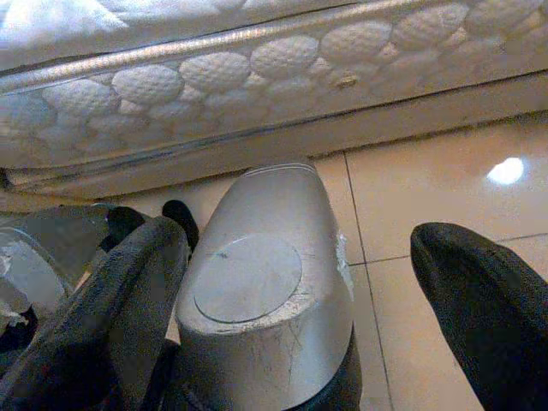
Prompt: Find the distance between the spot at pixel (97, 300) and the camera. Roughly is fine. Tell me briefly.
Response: About 6 centimeters from the camera.

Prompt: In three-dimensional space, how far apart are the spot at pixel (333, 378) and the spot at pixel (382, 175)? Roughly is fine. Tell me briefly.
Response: Roughly 60 centimeters in a straight line.

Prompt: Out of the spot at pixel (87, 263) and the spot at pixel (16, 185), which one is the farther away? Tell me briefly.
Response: It would be the spot at pixel (16, 185).

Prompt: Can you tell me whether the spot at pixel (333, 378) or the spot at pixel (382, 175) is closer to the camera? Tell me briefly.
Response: Going with the spot at pixel (333, 378).

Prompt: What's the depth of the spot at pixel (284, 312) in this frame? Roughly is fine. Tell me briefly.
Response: I'd estimate 13 centimeters.

